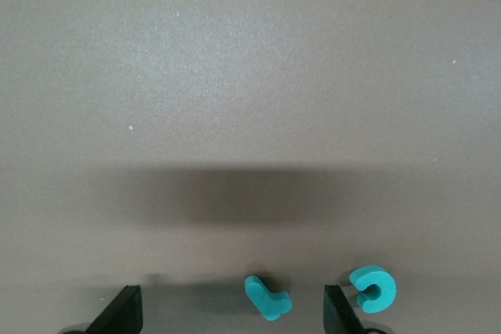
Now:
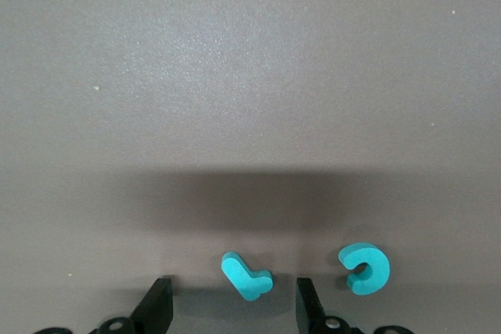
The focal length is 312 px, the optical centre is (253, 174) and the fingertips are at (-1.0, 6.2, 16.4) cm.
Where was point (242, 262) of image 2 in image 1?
[263, 286]
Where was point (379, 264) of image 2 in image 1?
[386, 285]
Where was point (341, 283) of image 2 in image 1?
[352, 301]
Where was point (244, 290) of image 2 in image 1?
[265, 310]
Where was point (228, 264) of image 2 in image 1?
[251, 288]
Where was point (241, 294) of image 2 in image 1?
[262, 314]
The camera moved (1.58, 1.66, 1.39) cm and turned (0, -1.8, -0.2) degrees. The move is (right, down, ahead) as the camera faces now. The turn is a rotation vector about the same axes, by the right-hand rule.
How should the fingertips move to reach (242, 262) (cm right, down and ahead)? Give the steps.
Match in image 1: (263, 286)
Lens distortion: small
Without the rotation = (263, 286) rotated by (0, 1.8, 0.2) degrees = (272, 286)
Parallax in x = 272 − 242 = 30 px
Pixels from centre = 272 − 253 = 19 px
Depth = (focal length × move right − pixels from centre × move ahead) ÷ parallax = (312 × 1.58 − 19 × 1.39) ÷ 30 = (492.96 − 26.41) ÷ 30 = 466.55 ÷ 30 = 15.6 cm
Right of the camera = (x − centre x) × depth ÷ focal length = (242 − 253) × 15.6 ÷ 312 = -0.5 cm
Down from the camera = (y − centre y) × depth ÷ focal length = (262 − 174) × 15.6 ÷ 312 = 4.4 cm
From the fingertips = (right, down, depth) − fingertips = (-0.5, 4.4, 15.6) − (-1.0, 6.2, 16.4) = (0.5, -1.8, -0.8) cm
If I closed now, would that point be between the fingertips? no
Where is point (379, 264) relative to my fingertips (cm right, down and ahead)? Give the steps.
Match in image 1: (386, 285)
Lens distortion: small
Without the rotation = (386, 285) rotated by (0, 1.8, 0.2) degrees = (397, 287)
Parallax in y = 287 − 264 = 23 px
Pixels from centre = 287 − 174 = 113 px
Depth = (focal length × move down − pixels from centre × move ahead) ÷ parallax = (312 × 1.66 − 113 × 1.39) ÷ 23 = (517.92 − 157.07) ÷ 23 = 360.85 ÷ 23 = 15.7 cm
Right of the camera = (x − centre x) × depth ÷ focal length = (379 − 253) × 15.7 ÷ 312 = 6.3 cm
Down from the camera = (y − centre y) × depth ÷ focal length = (264 − 174) × 15.7 ÷ 312 = 4.5 cm
From the fingertips = (right, down, depth) − fingertips = (6.3, 4.5, 15.7) − (-1.0, 6.2, 16.4) = (7.3, -1.7, -0.7) cm
If I closed now, would that point be between the fingertips? no
